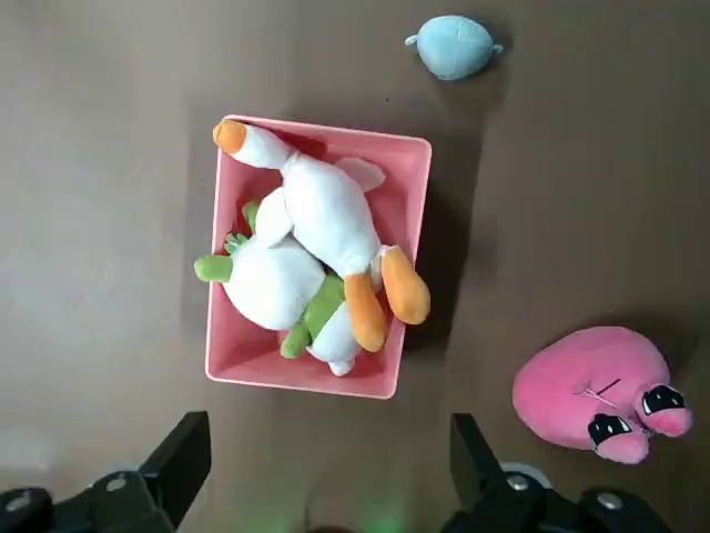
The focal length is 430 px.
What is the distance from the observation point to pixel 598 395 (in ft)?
1.672

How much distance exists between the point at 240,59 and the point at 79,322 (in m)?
0.442

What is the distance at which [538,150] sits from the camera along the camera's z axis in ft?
1.902

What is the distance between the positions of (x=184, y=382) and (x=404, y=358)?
332 mm

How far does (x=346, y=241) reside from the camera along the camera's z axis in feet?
1.643

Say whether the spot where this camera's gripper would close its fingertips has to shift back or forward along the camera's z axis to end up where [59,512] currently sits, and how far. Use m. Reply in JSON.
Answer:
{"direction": "back", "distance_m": 0.059}

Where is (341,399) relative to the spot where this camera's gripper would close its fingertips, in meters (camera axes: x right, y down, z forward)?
(-0.015, 0.143, 0.492)

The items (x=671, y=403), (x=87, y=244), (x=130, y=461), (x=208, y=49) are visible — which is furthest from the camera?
(x=130, y=461)

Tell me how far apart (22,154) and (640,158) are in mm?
845

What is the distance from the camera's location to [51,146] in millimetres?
581

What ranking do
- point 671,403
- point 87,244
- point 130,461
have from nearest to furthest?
point 671,403 → point 87,244 → point 130,461

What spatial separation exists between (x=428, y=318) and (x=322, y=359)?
0.172 metres

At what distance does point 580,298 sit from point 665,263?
0.416 ft

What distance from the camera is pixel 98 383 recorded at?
645mm

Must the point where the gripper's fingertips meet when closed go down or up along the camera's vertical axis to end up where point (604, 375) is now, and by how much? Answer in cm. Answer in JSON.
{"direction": "down", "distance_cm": 7.6}

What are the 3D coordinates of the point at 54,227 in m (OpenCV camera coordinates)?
(-0.426, -0.058, 0.602)

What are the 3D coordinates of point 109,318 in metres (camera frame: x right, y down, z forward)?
(-0.363, 0.073, 0.626)

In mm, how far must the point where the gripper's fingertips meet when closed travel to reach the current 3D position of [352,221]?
363

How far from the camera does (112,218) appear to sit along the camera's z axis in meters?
0.599

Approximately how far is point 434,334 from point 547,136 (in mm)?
315

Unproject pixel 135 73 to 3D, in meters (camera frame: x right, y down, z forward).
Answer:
(-0.292, -0.258, 0.564)

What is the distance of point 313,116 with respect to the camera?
574 millimetres

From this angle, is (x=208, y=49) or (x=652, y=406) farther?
(x=208, y=49)

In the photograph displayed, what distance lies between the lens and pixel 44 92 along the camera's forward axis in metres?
0.569

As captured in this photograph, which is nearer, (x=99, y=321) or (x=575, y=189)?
(x=575, y=189)

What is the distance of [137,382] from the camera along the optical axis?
64.5 centimetres

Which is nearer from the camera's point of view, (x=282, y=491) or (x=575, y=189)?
(x=575, y=189)
